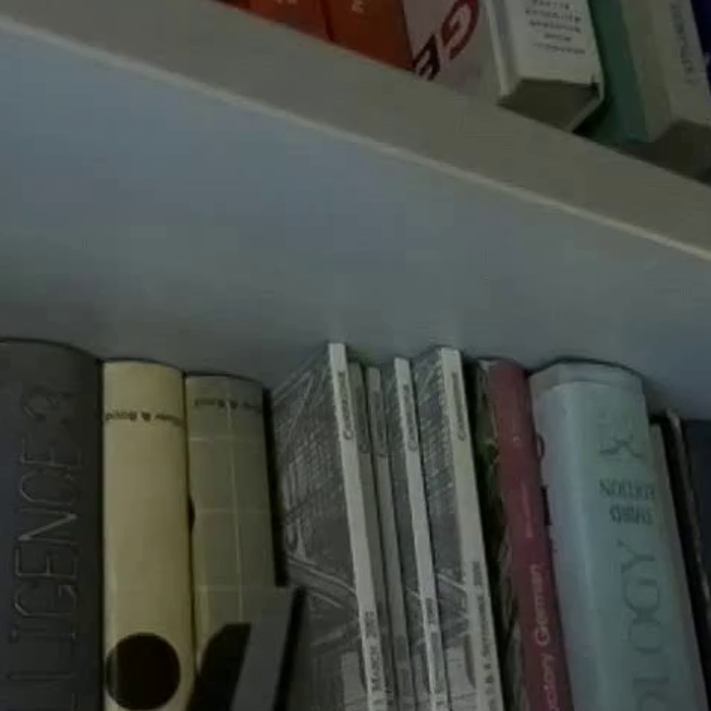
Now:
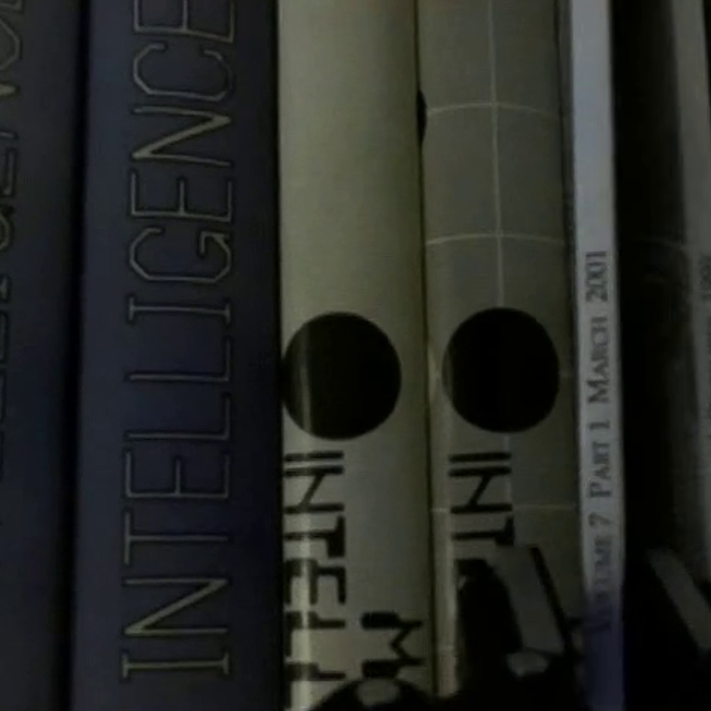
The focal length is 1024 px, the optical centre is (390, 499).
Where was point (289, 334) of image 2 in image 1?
[110, 646]
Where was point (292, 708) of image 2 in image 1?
out of view
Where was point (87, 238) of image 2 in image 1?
out of view
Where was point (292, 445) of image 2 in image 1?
out of view
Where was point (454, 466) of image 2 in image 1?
out of view
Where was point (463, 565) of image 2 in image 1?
out of view
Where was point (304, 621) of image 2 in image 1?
out of view
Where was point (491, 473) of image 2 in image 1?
out of view
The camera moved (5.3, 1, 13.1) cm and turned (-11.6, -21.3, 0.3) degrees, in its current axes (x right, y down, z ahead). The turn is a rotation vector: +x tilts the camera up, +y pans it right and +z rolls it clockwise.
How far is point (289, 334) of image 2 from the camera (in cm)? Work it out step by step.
In image 1: (110, 646)
Lens distortion: small
Corrected for the turn = (110, 646) rotated by (11.6, 21.3, -0.3) degrees = (500, 434)
Parallax in x = 500 - 289 = 211 px
Pixels from centre = 500 - 390 = 110 px
Depth = (focal length × move right - pixels from centre × move ahead) / parallax = (1024 × 5.3 - 110 × 13.1) / 211 = (5427.2 - 1441) / 211 = 3986.2 / 211 = 18.9 cm
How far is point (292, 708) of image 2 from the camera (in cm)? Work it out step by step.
In image 1: out of view, so can't triangulate
Depth by eye ≈ 18.5 cm
